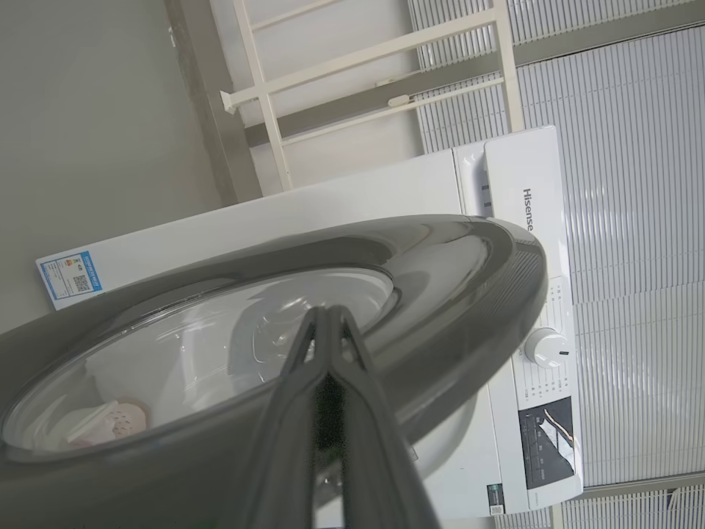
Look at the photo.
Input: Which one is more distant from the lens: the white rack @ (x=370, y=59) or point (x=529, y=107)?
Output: It would be point (x=529, y=107).
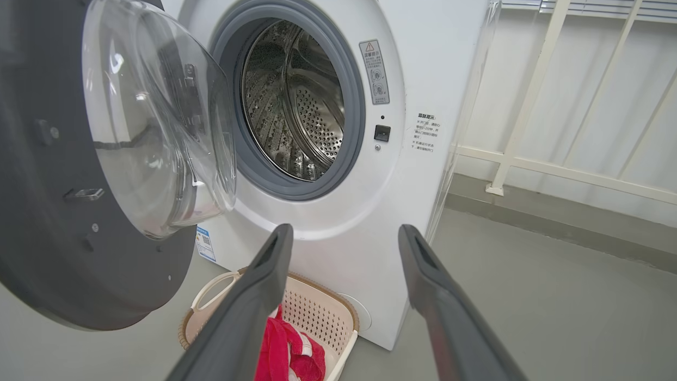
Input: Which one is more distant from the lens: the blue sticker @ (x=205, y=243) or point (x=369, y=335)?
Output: It would be the blue sticker @ (x=205, y=243).
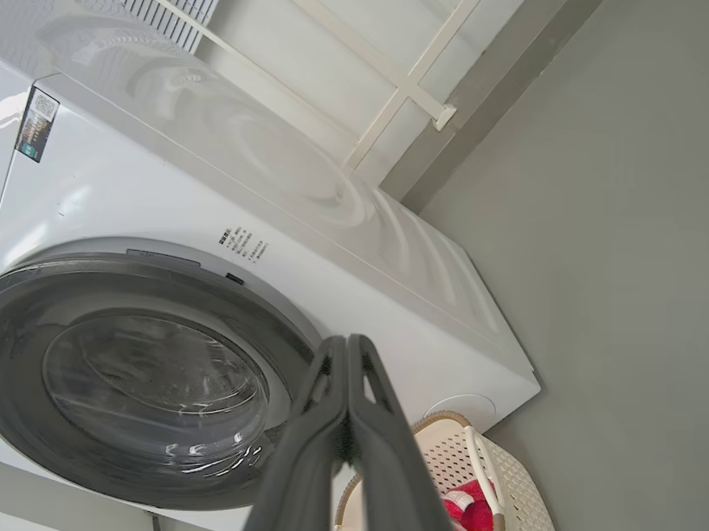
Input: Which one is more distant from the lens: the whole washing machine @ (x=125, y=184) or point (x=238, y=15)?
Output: It would be point (x=238, y=15).
